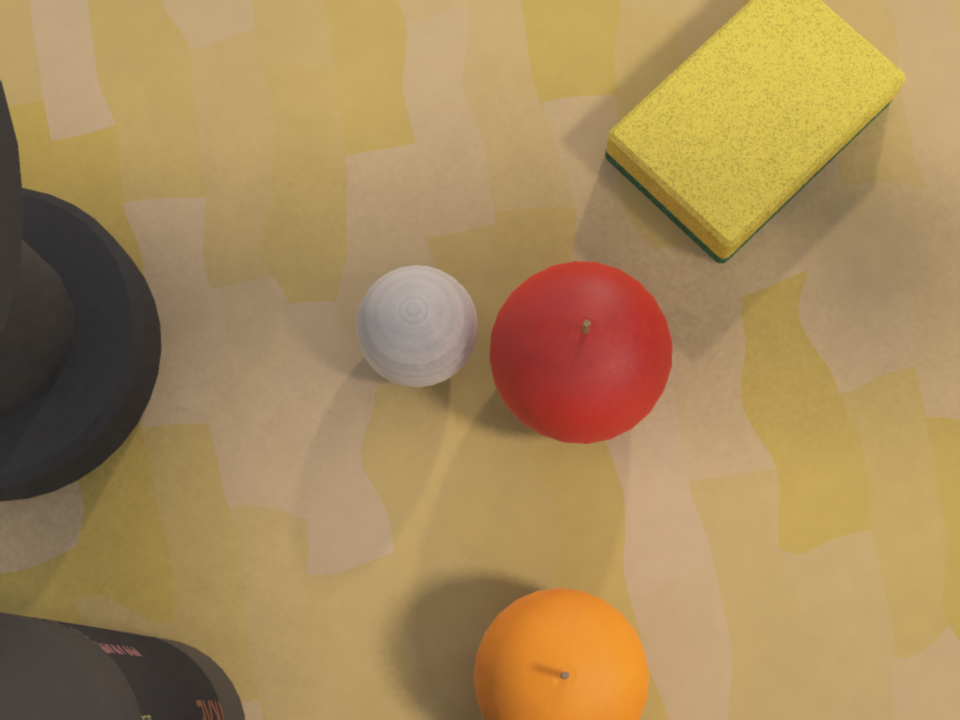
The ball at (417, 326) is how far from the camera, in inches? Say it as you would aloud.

twenty inches

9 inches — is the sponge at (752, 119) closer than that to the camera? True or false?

false

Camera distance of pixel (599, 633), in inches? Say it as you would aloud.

eighteen inches

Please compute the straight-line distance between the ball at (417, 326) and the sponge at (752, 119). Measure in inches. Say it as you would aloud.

six inches

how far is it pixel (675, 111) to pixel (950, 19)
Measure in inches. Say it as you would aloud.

five inches

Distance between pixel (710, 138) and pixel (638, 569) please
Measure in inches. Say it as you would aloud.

seven inches

